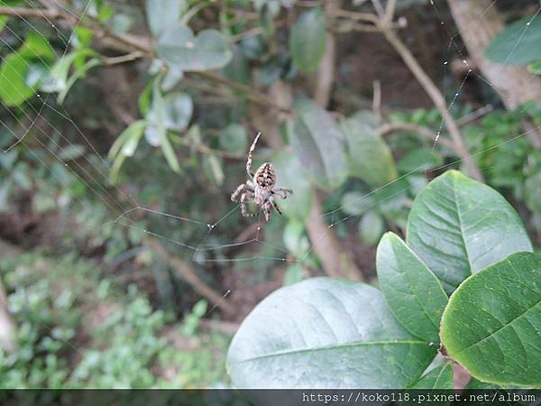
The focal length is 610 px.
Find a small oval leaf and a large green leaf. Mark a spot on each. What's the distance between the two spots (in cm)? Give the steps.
Small oval leaf: at (463, 227), depth ≈ 20.4 cm
Large green leaf: at (325, 341), depth ≈ 19.6 cm
Difference across the image ≈ 5.9 cm
Depth difference = 20.4 - 19.6 = 0.8 cm
Total distance = √(difference across the image² + depth difference²) = √(5.9² + 0.8²) = 6.0 cm
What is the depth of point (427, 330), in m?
0.194
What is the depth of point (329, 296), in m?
0.206
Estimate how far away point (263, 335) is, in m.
0.204
